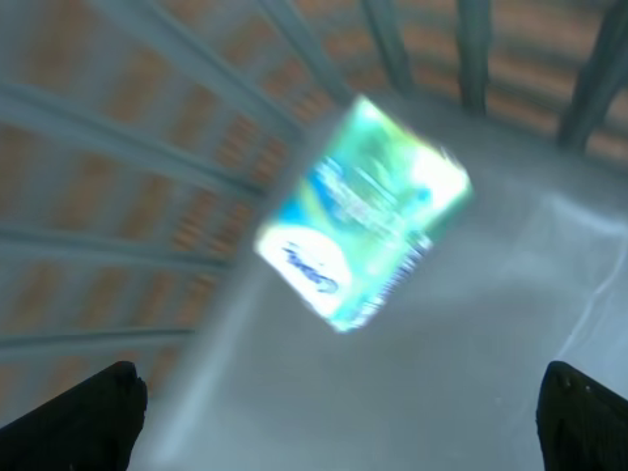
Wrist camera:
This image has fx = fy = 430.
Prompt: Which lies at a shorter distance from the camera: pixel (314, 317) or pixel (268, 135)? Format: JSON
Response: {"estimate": "pixel (268, 135)"}

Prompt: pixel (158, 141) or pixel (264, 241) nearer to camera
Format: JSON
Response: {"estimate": "pixel (158, 141)"}

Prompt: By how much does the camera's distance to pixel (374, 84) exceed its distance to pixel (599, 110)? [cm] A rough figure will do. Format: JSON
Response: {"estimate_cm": 5}

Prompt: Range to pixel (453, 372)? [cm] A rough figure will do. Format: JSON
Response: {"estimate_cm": 17}

